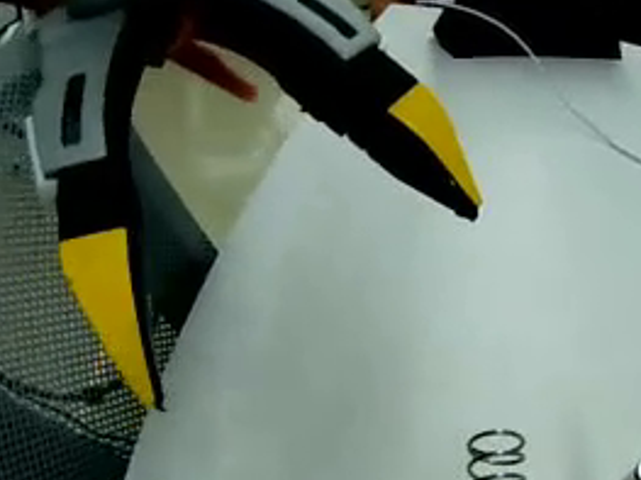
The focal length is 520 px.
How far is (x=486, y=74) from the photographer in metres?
0.47

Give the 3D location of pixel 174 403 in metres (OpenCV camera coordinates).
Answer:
(-0.071, 0.069, 0.223)

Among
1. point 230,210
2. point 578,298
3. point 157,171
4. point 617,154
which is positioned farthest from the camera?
point 230,210

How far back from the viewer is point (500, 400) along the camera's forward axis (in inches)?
8.08

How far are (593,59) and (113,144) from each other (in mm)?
560

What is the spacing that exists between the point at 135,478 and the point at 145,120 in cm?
230.3

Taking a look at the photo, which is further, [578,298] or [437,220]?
[437,220]

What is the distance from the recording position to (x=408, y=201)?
1.042 ft

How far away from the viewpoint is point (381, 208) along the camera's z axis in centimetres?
31.2

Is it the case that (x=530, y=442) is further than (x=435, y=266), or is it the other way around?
(x=435, y=266)

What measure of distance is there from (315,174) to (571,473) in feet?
0.80

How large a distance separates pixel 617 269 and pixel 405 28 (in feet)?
1.40

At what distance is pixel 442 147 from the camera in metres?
0.17

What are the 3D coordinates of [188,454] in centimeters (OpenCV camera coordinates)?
(-6.1, 8.6, 20.3)

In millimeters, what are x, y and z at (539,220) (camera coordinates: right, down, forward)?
(133, -14, 296)

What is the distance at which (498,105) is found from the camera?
41.5cm

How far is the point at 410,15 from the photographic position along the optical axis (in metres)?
0.62

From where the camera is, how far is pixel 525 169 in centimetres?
34.0

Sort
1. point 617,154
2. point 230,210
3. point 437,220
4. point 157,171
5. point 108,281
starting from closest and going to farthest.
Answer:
point 108,281 < point 157,171 < point 437,220 < point 617,154 < point 230,210

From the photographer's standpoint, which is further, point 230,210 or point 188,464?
point 230,210

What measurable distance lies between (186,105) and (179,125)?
0.615ft

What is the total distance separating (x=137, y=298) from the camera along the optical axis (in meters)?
0.13

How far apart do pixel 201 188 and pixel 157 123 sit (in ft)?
2.14
